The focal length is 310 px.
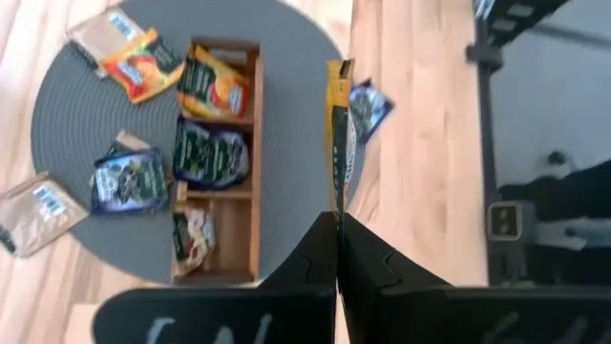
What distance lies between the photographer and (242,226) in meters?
0.337

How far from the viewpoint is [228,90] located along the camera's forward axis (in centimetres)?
33.8

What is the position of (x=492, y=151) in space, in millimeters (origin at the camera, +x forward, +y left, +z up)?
(428, -257, 32)

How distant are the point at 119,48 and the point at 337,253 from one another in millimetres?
389

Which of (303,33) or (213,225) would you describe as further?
(303,33)

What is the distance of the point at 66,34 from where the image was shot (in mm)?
350

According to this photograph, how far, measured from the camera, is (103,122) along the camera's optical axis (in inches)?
13.34

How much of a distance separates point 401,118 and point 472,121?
0.108m

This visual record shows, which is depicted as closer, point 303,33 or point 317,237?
point 317,237

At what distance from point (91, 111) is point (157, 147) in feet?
0.295

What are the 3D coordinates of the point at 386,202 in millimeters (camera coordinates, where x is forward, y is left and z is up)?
(384, -97, -34)

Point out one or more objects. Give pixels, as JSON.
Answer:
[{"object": "wooden tray", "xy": [249, 206]}]

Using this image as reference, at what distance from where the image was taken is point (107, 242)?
12.49 inches

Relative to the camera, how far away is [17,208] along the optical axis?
302 millimetres

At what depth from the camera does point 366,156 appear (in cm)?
39.0

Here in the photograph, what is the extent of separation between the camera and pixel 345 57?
41.2 cm

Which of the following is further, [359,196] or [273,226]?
[359,196]

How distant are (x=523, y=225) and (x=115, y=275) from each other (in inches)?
17.71
